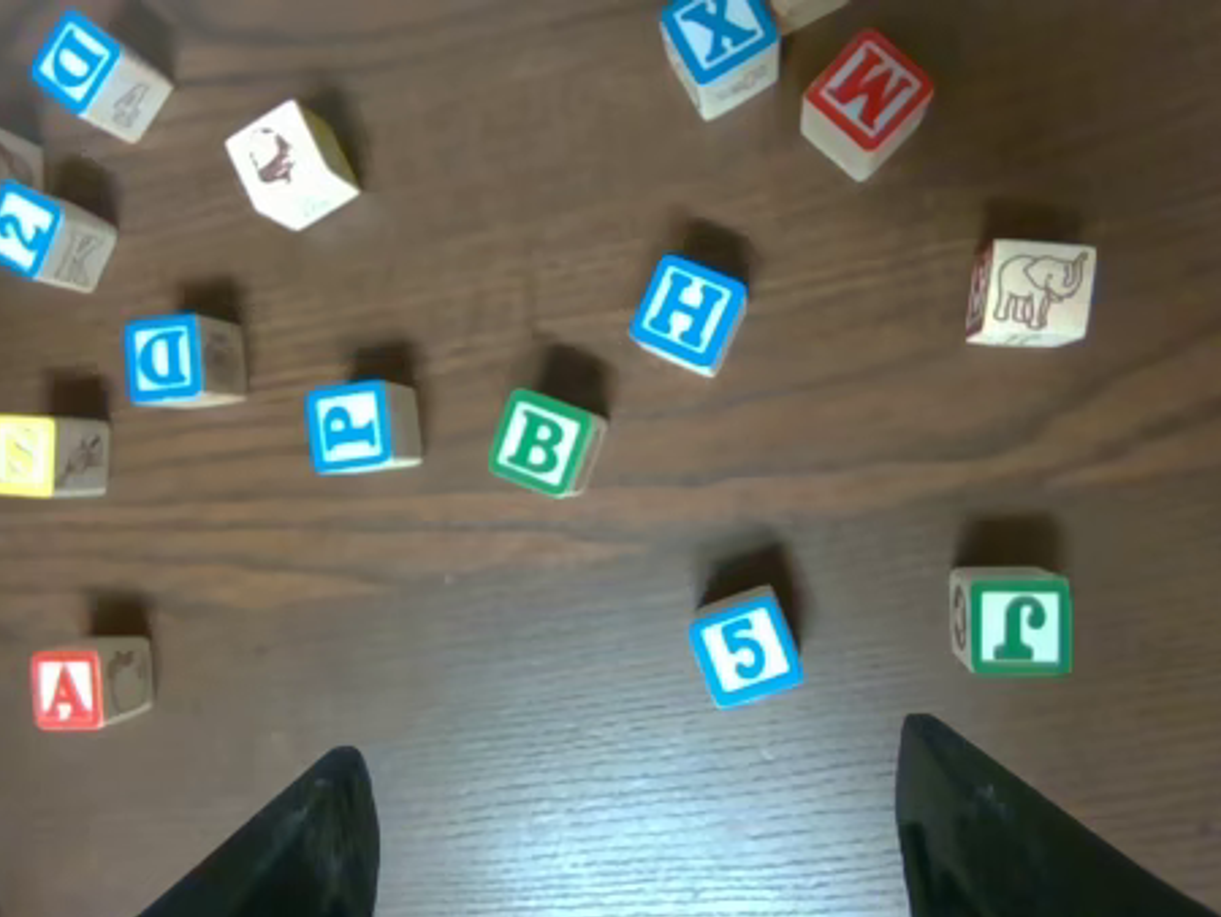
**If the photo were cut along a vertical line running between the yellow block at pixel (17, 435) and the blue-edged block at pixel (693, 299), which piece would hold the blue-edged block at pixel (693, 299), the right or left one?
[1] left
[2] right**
2

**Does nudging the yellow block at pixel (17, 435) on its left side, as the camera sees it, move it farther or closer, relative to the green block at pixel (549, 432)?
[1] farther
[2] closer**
2

